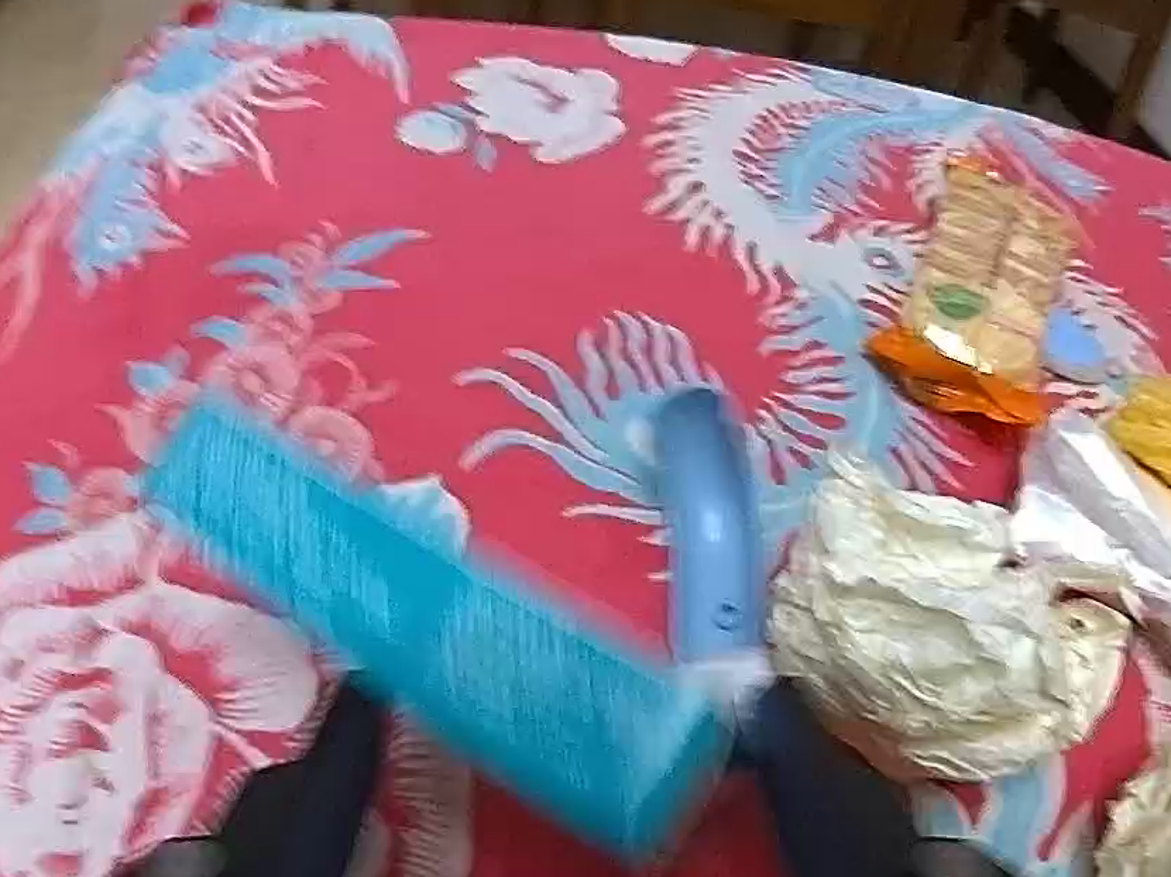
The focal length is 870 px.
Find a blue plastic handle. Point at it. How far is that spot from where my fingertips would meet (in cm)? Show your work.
Where the fingertips would meet: pixel (575, 694), depth ≈ 13.1 cm
Blue plastic handle: pixel (694, 436), depth ≈ 17.2 cm
Forward = object depth - fingertip depth = 17.2 - 13.1 = 4.1 cm
Right of the fingertips ≈ 2.3 cm
Down from the fingertips ≈ -4.1 cm
Straight-line distance = √(forward² + right² + down²) = √(4.1² + 2.3² + (-4.1)²) = 6.2 cm
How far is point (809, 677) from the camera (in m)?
0.133
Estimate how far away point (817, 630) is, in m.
0.130
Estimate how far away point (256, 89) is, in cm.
27.9
